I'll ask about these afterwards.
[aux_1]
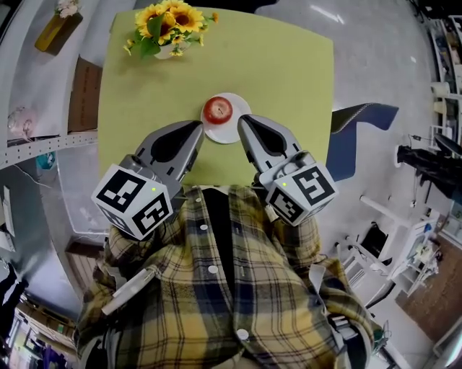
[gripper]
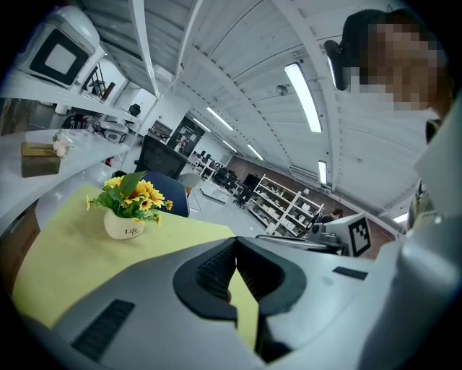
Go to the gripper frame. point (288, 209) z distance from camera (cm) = 354
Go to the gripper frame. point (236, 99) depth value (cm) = 248
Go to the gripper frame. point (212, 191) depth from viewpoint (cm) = 337
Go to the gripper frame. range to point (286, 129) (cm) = 250
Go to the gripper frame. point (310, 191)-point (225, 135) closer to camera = point (310, 191)
